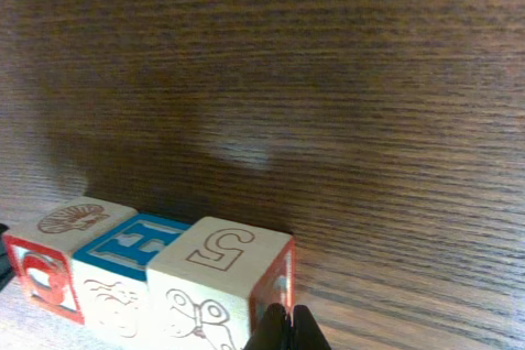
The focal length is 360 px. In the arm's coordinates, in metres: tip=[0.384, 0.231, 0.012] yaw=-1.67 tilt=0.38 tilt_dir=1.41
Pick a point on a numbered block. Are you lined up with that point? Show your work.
Numbered block: at (219, 283)
Where the gripper would land: (310, 279)
Error right in the picture ~ -0.014 m
Error up in the picture ~ 0.014 m
Picture right, in the arm's axes = (cos(yaw), sin(yaw)) = (cos(-1.67), sin(-1.67)) = (-0.099, -0.995)
Picture up, in the arm's axes = (-sin(yaw), cos(yaw)) = (0.995, -0.099)
Move = error right * picture right + error up * picture up = -0.014 * (-0.099, -0.995) + 0.014 * (0.995, -0.099) = (0.015, 0.013) m
Goal = tip + move = (0.384, 0.231) + (0.015, 0.013) = (0.399, 0.244) m
Distance to move = sqrt(0.015**2 + 0.013**2) = 0.01985 m
Lined up (within 0.02 m)? 0.01985 < 0.02, so yes
